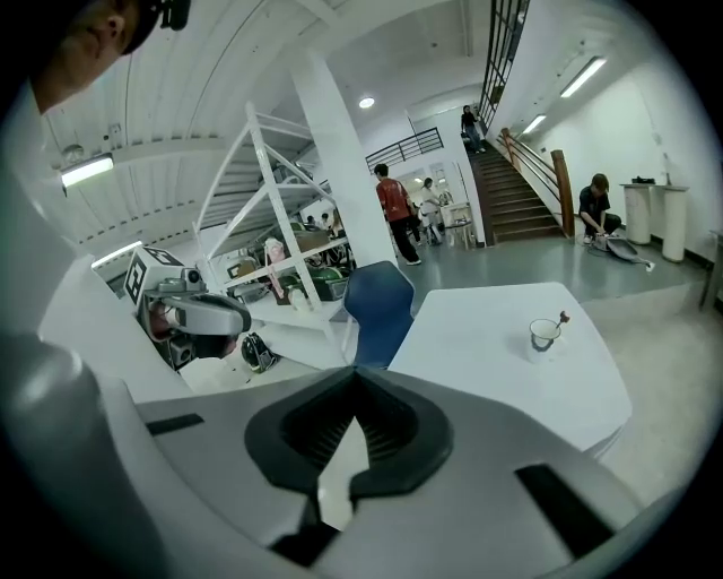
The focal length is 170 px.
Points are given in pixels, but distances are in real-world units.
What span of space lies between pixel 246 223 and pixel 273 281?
1.982 feet

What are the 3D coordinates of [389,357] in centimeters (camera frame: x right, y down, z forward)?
(15.1, 38.9, 85.7)

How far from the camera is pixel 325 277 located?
1.26 meters

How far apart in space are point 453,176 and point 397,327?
4658mm

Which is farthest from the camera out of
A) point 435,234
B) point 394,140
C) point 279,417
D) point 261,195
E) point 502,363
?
point 394,140

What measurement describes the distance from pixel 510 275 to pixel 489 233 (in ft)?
3.63

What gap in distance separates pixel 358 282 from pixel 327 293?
12.45 inches

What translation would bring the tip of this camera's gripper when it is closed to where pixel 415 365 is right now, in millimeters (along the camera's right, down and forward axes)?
(169, 189, 361)

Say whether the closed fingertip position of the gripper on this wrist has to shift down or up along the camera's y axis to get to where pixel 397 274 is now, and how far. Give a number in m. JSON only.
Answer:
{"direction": "up", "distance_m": 0.119}

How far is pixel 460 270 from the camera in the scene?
200.9 centimetres

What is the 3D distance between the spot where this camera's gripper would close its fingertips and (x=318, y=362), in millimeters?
1469

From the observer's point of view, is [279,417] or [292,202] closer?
[279,417]

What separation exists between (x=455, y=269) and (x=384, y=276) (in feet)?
4.93

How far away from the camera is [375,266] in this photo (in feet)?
3.72

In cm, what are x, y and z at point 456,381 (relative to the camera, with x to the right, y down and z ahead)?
(24.5, 24.8, 36.8)

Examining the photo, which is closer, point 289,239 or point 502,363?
point 502,363

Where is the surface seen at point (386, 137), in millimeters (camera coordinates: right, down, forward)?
(995, -5587, 5279)

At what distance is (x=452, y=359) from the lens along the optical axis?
0.44 meters

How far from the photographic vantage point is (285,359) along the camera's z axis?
1801mm

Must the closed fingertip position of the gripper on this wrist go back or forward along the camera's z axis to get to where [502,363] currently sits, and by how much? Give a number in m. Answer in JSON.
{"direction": "forward", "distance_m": 0.245}

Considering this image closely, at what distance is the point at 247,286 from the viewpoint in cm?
211.1

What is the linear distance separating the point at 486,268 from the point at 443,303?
5.275 ft

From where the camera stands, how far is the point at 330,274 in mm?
1275

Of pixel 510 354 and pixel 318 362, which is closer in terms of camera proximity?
pixel 510 354

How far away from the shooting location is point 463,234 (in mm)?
2591

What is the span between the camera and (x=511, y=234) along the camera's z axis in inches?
86.78

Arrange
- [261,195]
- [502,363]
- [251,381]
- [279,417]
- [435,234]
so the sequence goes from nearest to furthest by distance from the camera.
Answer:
1. [279,417]
2. [502,363]
3. [261,195]
4. [251,381]
5. [435,234]
